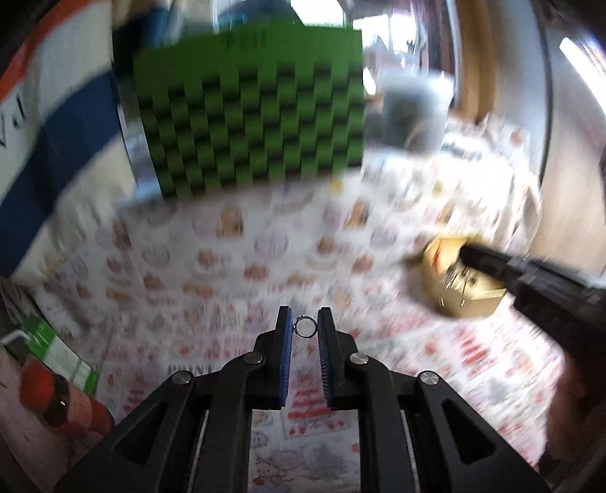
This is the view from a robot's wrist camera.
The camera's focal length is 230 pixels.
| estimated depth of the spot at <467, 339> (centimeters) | 19.3 |
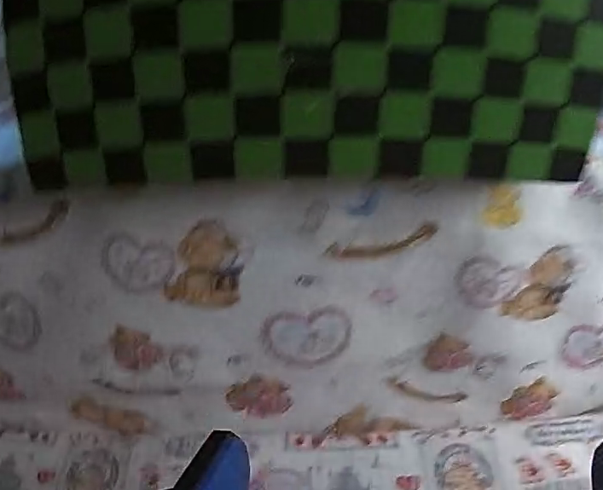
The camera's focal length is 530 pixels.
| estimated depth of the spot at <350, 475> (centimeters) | 21.6 |
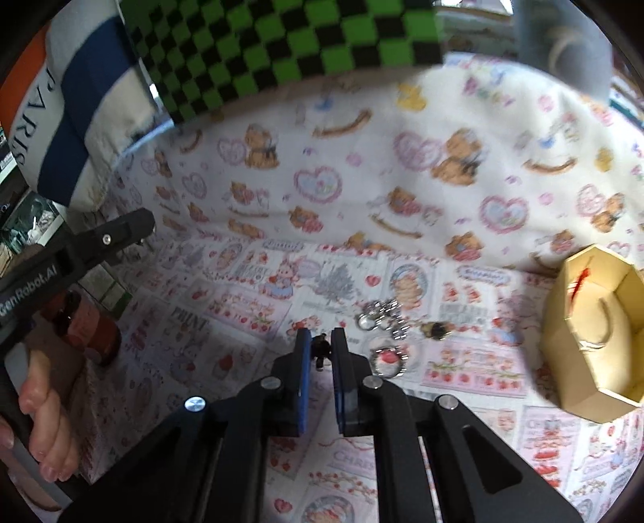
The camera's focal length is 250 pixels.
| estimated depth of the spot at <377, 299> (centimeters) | 17.0 |
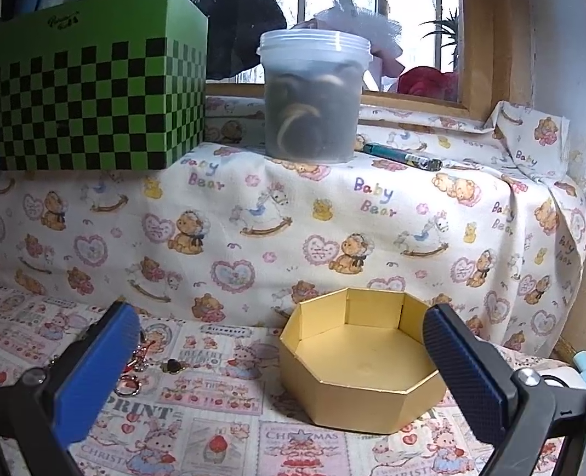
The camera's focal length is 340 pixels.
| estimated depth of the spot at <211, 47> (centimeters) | 55.3 |
